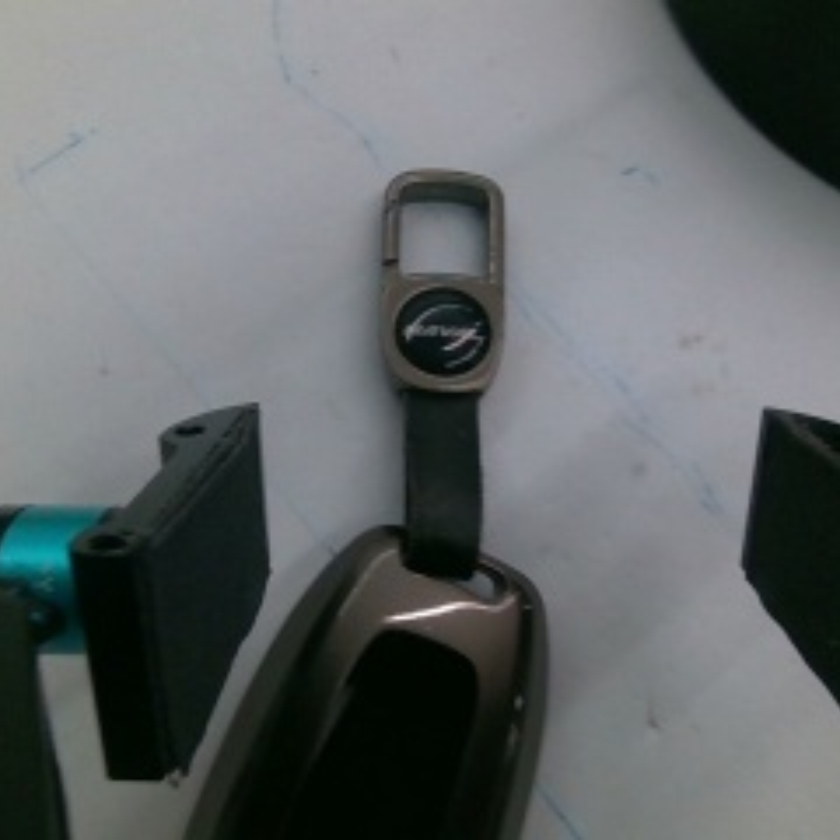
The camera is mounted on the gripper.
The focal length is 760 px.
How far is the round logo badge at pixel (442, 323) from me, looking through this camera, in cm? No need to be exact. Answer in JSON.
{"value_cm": 13}
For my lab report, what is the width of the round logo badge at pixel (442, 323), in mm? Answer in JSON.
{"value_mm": 16}
